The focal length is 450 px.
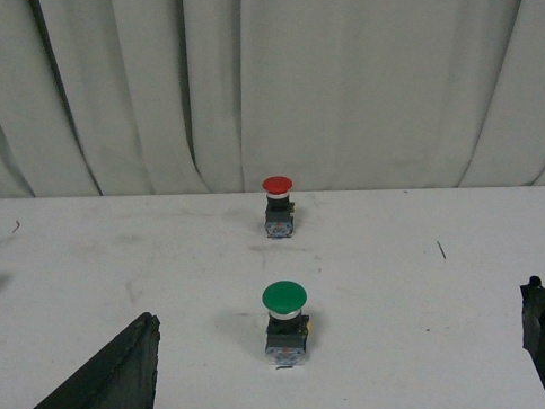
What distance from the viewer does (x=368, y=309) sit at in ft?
1.552

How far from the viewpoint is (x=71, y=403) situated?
0.233 feet

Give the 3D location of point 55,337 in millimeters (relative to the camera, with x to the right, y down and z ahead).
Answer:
(-223, 138, 465)

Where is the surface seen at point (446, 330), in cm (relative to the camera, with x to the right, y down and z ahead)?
(17.4, 12.7, 44.0)

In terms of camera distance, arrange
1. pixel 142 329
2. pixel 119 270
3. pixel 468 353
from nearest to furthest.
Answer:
1. pixel 142 329
2. pixel 468 353
3. pixel 119 270

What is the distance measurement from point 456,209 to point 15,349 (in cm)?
57.6

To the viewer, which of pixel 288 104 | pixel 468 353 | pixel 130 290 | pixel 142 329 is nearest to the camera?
pixel 142 329

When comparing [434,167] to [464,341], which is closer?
[464,341]

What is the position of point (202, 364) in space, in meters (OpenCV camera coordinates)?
(-0.066, 0.151, 0.421)

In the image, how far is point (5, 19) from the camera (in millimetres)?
565

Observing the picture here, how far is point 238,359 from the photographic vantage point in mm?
424

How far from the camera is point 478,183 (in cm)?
69.0

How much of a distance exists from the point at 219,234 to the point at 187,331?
17.8 cm

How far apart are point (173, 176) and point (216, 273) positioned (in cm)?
21.6

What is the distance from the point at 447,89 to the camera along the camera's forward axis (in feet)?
1.962

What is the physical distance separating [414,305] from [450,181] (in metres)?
0.287

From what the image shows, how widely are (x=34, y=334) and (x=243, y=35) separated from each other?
16.28 inches

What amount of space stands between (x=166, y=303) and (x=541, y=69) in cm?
54.9

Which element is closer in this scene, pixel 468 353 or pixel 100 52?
pixel 468 353

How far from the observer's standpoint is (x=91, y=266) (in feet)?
1.864

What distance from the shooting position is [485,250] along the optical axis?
0.553 m

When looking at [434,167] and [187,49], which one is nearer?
[187,49]

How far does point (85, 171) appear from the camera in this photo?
69.9 cm
